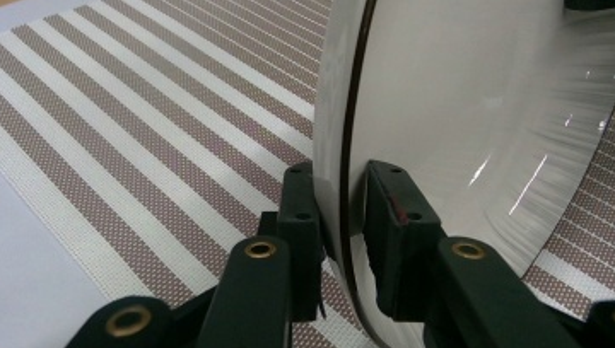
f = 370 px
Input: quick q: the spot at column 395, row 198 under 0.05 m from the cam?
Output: nope
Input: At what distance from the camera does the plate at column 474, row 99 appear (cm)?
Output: Measured from the camera, the plate at column 474, row 99 is 15.7 cm away.
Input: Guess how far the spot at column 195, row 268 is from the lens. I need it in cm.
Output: From the lens, the spot at column 195, row 268 is about 16.4 cm away.
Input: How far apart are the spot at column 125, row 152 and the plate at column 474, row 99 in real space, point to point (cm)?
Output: The estimated distance from the plate at column 474, row 99 to the spot at column 125, row 152 is 17.7 cm.
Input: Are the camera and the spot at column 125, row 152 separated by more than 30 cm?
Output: nope
